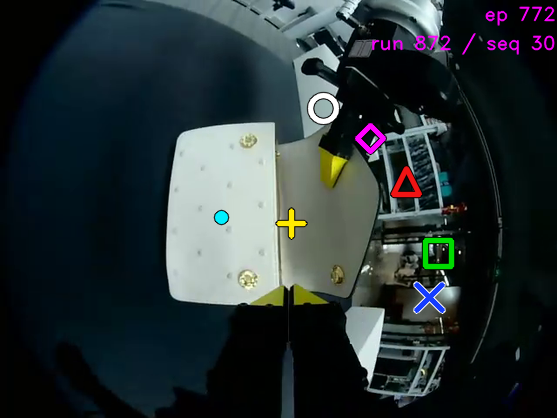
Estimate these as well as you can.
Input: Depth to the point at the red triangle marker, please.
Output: 85 in
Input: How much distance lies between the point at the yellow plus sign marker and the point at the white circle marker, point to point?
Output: 15 in
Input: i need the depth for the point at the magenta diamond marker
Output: 7 in
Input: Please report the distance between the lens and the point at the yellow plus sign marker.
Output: 9 in
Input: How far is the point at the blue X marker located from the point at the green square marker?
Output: 32 in
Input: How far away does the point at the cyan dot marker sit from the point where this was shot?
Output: 7 in
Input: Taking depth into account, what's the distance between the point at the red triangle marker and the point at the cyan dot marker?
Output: 105 in
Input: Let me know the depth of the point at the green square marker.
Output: 99 in
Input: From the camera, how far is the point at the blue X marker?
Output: 93 in
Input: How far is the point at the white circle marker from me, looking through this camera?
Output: 17 in
